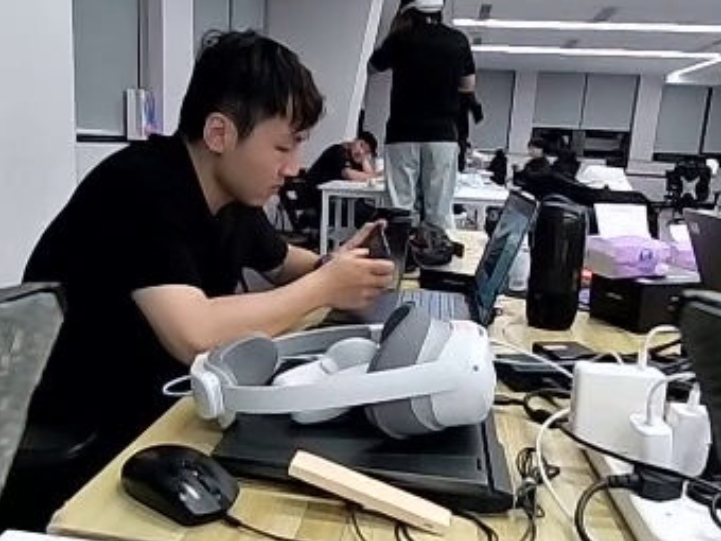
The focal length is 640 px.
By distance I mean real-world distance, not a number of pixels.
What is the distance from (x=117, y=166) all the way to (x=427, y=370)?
64.5 centimetres

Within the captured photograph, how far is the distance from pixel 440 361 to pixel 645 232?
797 mm

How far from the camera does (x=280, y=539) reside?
467 millimetres

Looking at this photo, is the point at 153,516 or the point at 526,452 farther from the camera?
the point at 526,452

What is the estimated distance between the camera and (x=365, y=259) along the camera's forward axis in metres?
1.04

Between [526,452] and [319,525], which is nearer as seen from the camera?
[319,525]

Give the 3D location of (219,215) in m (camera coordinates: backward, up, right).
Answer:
(-1.058, 0.091, -0.232)

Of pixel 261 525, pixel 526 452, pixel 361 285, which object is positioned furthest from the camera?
pixel 361 285

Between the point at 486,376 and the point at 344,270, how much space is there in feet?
1.49

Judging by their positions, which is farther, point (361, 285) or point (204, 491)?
point (361, 285)

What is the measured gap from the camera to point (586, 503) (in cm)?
53.4

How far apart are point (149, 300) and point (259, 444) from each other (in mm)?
379

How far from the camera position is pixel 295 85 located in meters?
0.99

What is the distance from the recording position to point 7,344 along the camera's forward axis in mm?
75

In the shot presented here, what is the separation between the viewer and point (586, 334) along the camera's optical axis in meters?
1.10

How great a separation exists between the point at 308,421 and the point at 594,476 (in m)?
0.27

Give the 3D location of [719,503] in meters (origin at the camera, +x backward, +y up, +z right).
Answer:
(-0.472, -0.175, 0.269)

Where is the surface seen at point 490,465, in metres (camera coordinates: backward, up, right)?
(-0.552, -0.170, 0.114)

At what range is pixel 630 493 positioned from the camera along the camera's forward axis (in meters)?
0.51

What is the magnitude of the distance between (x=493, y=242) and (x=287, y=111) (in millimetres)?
409

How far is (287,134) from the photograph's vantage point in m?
1.00

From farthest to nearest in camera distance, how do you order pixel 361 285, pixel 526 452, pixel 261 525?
1. pixel 361 285
2. pixel 526 452
3. pixel 261 525

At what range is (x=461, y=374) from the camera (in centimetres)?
55.6
